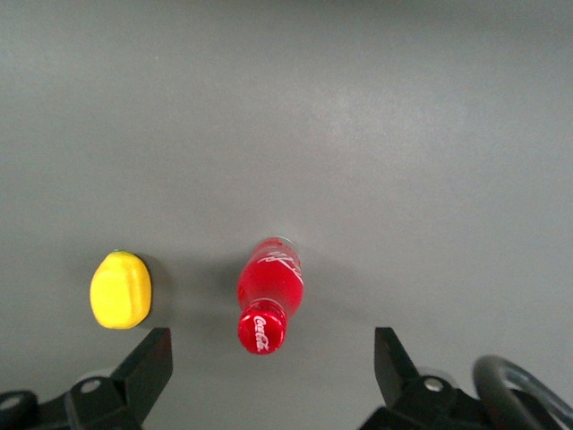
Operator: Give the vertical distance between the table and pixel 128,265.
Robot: Measured up from the table, pixel 128,265 is at 3.0 cm.
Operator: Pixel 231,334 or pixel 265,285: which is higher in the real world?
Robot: The one that's higher is pixel 265,285.
